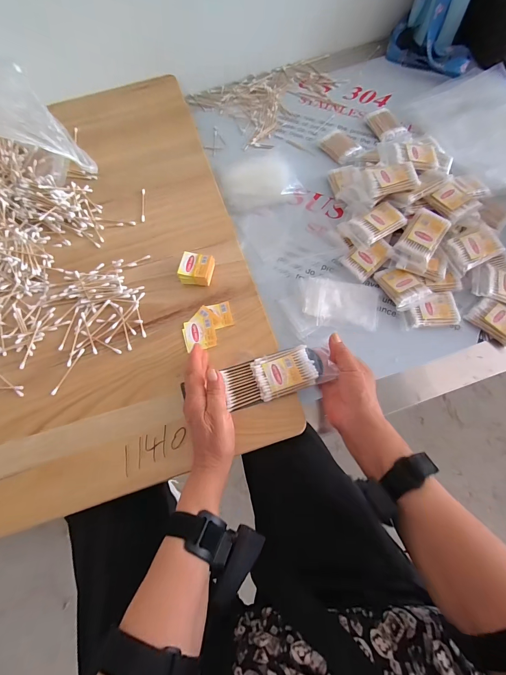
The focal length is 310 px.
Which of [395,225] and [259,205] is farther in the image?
[259,205]

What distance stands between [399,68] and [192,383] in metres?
0.839

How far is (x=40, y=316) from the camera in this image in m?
0.466

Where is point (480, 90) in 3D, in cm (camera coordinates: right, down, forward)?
(45.5, -49.4, 62.2)

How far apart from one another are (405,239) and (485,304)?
0.163m

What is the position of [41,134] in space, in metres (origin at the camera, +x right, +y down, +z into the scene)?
(-0.305, -0.292, 0.449)

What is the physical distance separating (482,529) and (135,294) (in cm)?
48.2

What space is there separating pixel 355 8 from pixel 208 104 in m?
0.376

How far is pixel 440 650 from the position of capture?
0.266 metres

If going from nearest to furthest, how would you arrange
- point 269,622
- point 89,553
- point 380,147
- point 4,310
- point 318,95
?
point 269,622
point 89,553
point 4,310
point 380,147
point 318,95

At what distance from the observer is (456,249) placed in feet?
1.594

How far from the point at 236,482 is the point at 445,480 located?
66.2 centimetres

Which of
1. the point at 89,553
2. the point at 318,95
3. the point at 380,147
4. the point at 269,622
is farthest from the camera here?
the point at 318,95

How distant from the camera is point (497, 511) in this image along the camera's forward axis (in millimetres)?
786

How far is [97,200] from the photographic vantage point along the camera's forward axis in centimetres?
54.2

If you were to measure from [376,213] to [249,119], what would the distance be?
37.2 cm

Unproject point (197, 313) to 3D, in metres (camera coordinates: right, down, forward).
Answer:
(-0.082, -0.036, 0.459)

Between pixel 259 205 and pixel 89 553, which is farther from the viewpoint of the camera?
pixel 259 205

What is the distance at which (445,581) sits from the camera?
249 millimetres

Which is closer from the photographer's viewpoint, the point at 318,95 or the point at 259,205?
the point at 259,205

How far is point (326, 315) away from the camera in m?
0.501

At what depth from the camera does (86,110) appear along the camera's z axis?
2.100 ft

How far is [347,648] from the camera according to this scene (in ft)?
0.856
